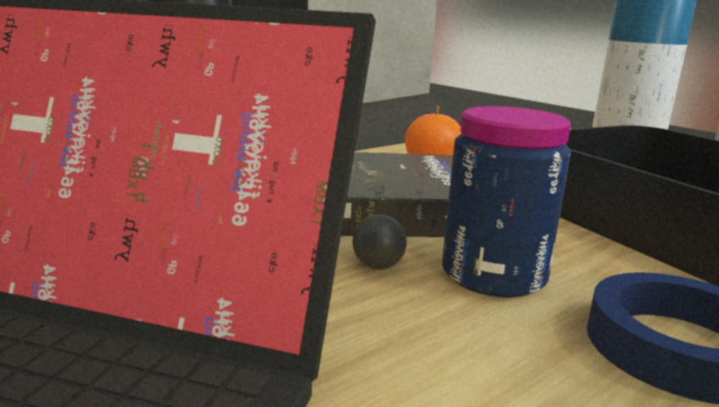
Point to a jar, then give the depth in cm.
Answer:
[505, 199], 36.2 cm

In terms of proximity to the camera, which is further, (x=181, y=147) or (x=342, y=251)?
(x=342, y=251)

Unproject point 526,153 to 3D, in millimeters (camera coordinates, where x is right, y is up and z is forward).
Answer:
(103, 31, 354)

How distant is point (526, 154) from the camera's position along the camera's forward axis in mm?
354

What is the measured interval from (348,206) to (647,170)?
1.315ft

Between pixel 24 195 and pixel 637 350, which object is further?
pixel 24 195

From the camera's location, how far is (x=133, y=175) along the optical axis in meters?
0.314

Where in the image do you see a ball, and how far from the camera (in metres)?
(379, 242), 0.400 metres

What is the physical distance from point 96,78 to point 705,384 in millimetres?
363

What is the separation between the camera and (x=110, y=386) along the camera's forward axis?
0.863 ft

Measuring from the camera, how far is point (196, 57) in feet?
1.028

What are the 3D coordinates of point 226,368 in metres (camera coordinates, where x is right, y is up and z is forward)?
(-0.064, -0.080, 0.280)

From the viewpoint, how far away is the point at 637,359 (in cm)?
30.7

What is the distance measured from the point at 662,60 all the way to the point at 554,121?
0.404 meters

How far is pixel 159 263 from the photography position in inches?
11.95

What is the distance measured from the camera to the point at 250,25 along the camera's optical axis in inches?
12.13

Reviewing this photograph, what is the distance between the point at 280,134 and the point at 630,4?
1.834ft

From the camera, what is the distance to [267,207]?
0.293m

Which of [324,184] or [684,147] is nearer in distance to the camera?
[324,184]
